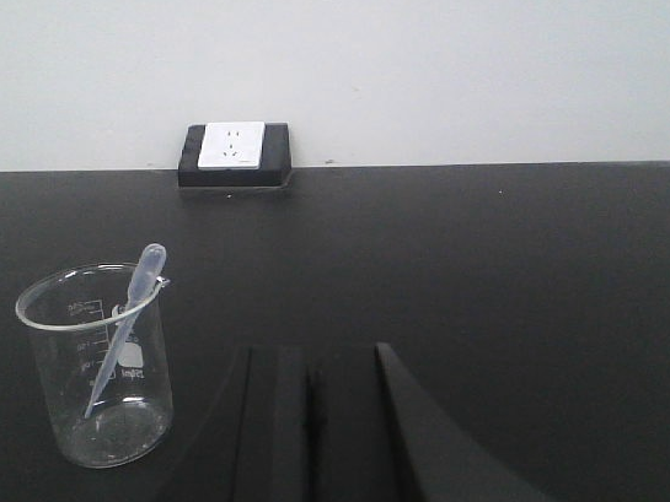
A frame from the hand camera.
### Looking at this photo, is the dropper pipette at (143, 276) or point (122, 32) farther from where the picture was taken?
point (122, 32)

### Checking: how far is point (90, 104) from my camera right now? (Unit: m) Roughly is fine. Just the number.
0.87

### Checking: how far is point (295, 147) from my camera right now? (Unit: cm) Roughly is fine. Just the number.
87

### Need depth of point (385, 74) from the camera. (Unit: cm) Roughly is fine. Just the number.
82

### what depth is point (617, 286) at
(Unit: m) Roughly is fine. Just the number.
0.52

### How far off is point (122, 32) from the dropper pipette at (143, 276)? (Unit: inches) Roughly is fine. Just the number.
25

